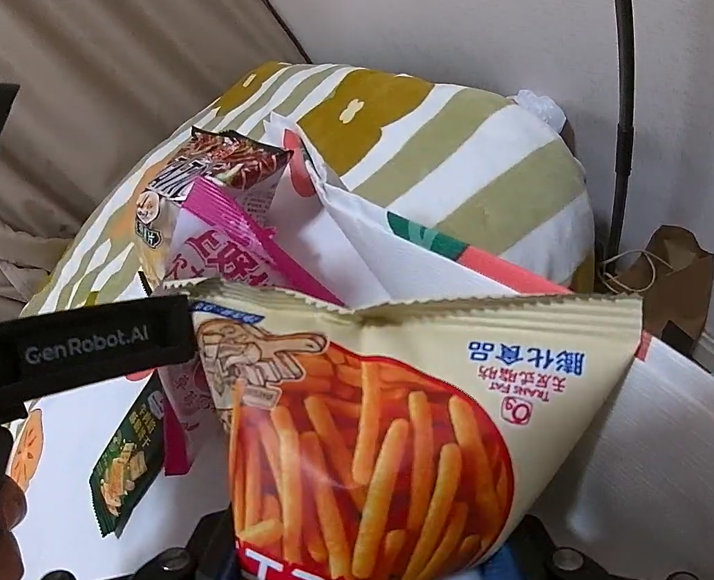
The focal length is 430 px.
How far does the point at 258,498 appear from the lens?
7.8 centimetres

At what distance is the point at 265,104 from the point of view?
2.677 ft

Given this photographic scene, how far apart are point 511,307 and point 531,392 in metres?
0.020

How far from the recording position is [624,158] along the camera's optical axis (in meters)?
0.375

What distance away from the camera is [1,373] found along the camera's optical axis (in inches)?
2.99

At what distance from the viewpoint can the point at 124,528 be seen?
6.64 inches

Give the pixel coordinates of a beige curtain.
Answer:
(41,37)

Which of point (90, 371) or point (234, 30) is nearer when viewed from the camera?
point (90, 371)

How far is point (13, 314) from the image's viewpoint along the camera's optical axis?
1013 millimetres

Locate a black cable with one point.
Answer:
(626, 71)

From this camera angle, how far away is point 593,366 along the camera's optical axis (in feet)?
0.273

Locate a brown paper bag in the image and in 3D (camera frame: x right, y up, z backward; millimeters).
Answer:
(677, 279), at (493, 42, -524)

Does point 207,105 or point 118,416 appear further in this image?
point 207,105

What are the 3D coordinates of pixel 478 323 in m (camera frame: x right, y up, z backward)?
(0.027, -0.007, -0.093)

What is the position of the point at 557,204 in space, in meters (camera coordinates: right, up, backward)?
(0.217, 0.101, -0.426)

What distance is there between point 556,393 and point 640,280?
1.978ft

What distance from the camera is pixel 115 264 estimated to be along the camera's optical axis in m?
0.757

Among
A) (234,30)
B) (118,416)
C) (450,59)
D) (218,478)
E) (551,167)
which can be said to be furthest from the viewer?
(234,30)

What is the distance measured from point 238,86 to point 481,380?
110.8 centimetres

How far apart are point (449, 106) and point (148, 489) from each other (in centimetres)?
51.3
